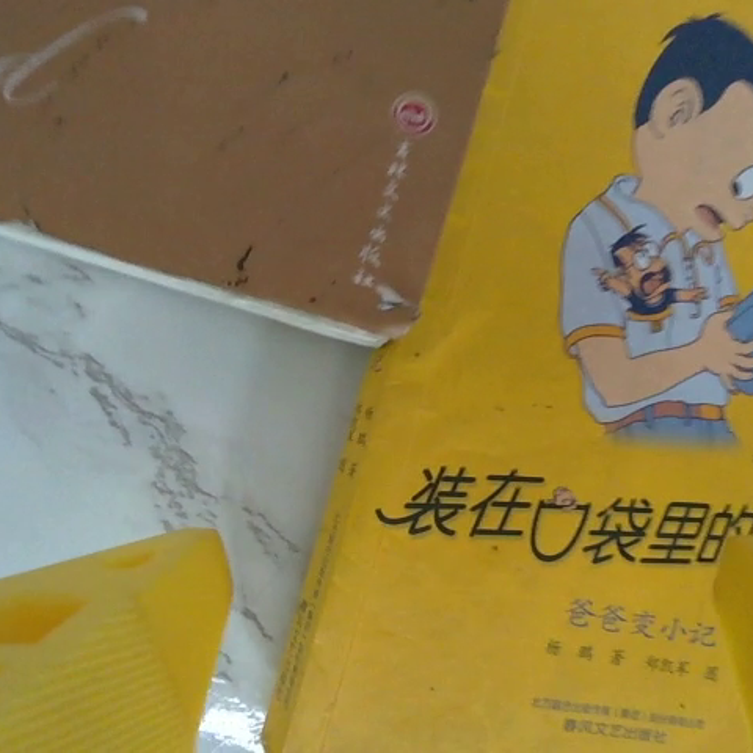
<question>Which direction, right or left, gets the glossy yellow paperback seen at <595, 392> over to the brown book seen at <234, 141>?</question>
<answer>Left</answer>
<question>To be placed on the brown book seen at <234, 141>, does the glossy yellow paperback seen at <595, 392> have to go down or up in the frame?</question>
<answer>Up</answer>
